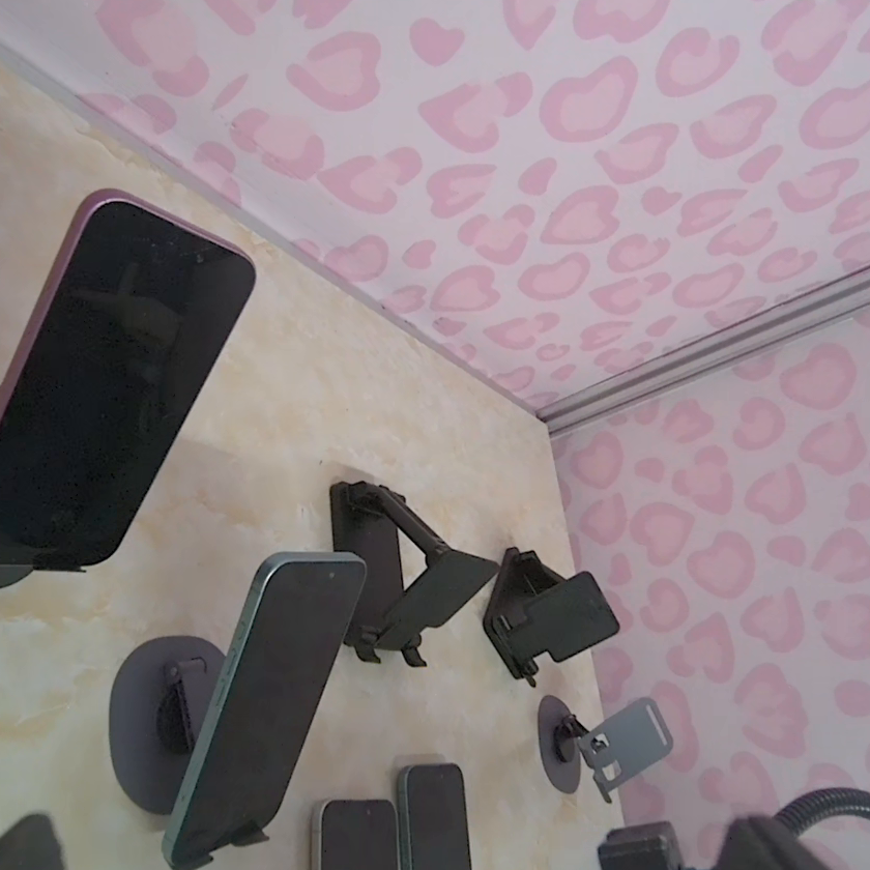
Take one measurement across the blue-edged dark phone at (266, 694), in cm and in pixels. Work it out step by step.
True span ~ 15.3 cm
Endpoints: (204, 863), (319, 553)
Span in pixels = sqrt((319 - 204)**2 + (863 - 553)**2) = 331 px
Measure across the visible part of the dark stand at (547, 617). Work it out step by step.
True span ~ 11.5 cm
Endpoints: (505, 552), (572, 656)
Span in pixels = sqrt((572 - 505)**2 + (656 - 552)**2) = 124 px
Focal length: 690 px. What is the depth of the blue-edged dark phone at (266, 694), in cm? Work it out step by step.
Depth = focal length * true span / span in pixels = 690 * 15.3 / 331 = 31.9 cm
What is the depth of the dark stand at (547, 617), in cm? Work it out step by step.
Depth = focal length * true span / span in pixels = 690 * 11.5 / 124 = 64.0 cm
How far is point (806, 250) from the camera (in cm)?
70.9
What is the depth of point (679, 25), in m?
0.481
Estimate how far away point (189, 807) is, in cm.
30.9
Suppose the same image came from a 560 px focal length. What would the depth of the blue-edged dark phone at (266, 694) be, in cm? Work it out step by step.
Depth = focal length * true span / span in pixels = 560 * 15.3 / 331 = 25.9 cm
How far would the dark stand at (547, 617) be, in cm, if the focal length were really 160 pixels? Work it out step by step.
Depth = focal length * true span / span in pixels = 160 * 11.5 / 124 = 14.8 cm
